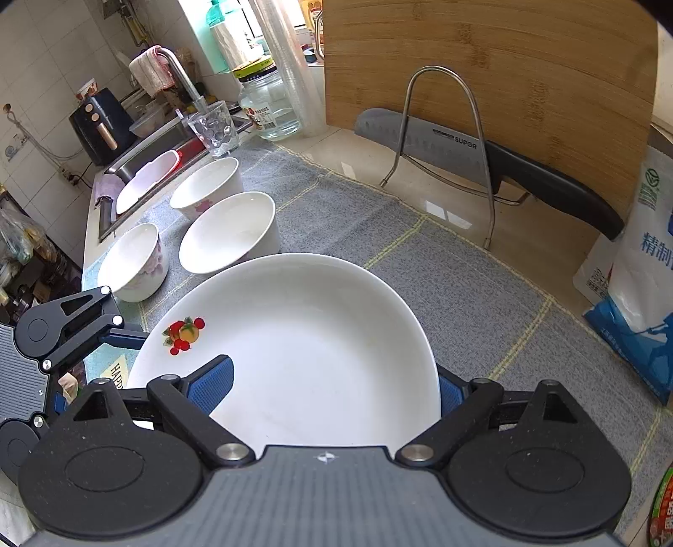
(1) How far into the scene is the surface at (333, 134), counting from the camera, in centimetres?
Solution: 47.3
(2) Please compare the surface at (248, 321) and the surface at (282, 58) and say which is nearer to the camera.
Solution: surface at (248, 321)
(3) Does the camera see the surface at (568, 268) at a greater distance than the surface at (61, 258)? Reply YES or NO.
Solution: NO
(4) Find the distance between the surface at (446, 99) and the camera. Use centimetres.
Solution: 23.1
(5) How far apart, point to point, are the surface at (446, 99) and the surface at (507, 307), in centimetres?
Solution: 18.9
